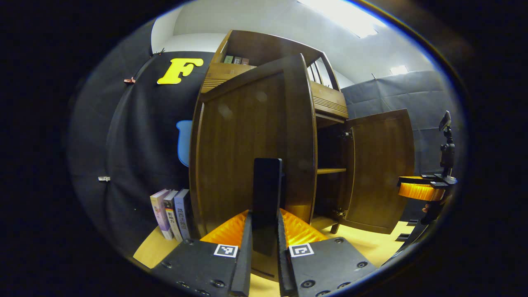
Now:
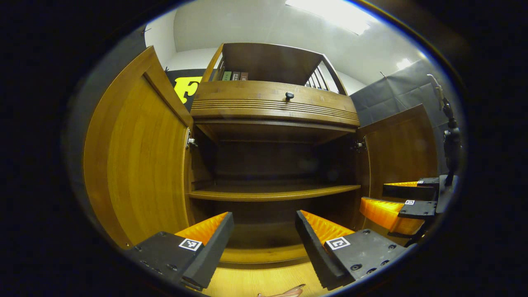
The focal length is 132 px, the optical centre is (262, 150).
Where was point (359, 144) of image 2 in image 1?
[346, 133]
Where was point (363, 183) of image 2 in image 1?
[348, 167]
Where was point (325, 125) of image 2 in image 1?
[320, 114]
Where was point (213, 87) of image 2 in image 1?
[225, 68]
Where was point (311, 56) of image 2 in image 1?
[312, 52]
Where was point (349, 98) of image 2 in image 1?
[341, 94]
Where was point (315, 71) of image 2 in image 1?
[311, 66]
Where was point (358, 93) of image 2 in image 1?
[345, 89]
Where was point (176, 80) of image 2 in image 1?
[172, 60]
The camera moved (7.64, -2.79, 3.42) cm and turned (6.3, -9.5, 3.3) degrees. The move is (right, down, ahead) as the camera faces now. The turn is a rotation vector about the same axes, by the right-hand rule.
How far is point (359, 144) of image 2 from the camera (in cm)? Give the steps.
In image 1: (346, 133)
Lens distortion: too large to triangulate
Depth ≈ 36.7 cm
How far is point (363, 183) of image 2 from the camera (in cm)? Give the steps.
In image 1: (348, 167)
Lens distortion: too large to triangulate
Depth ≈ 34.6 cm
